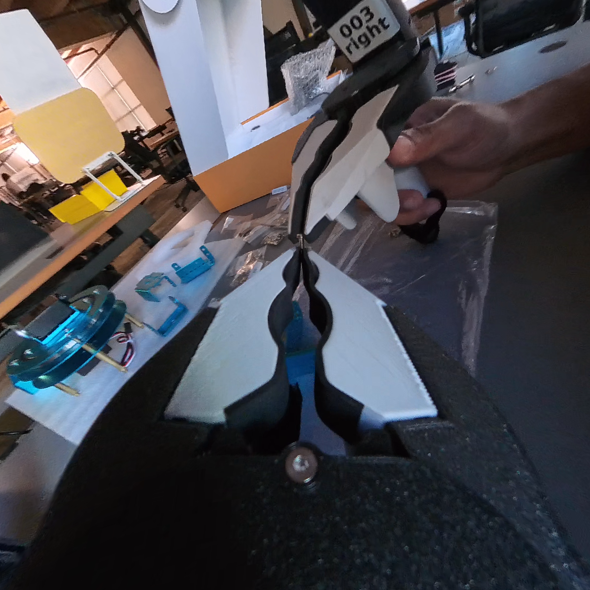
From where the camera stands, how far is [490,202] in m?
0.262

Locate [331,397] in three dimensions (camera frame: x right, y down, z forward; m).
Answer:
(0.009, 0.025, 0.072)

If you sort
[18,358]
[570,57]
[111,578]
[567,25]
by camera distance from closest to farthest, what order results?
[111,578] → [18,358] → [570,57] → [567,25]

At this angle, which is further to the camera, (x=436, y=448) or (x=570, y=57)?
(x=570, y=57)

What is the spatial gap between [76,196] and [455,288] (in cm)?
153.0

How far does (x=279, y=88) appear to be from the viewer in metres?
2.002

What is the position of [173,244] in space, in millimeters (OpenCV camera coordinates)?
(-234, -100, 560)

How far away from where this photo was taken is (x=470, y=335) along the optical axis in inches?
7.59

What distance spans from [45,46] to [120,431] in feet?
4.789

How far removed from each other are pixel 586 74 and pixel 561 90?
0.071ft

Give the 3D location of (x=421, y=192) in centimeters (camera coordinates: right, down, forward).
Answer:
(10.0, -8.1, 21.8)

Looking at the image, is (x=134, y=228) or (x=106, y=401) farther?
(x=134, y=228)

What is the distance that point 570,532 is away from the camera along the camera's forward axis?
122 mm

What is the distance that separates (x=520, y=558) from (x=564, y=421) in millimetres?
147

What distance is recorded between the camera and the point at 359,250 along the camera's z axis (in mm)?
304

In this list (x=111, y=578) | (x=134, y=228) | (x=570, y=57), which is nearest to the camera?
(x=111, y=578)

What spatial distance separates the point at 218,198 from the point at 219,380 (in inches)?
21.45

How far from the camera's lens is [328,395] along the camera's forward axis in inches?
2.87

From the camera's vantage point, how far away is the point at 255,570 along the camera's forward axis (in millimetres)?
43

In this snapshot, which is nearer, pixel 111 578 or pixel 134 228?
pixel 111 578

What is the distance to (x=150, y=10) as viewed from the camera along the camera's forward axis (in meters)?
0.364

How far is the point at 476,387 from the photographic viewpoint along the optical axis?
0.228ft

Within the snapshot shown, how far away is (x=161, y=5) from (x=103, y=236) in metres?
1.094
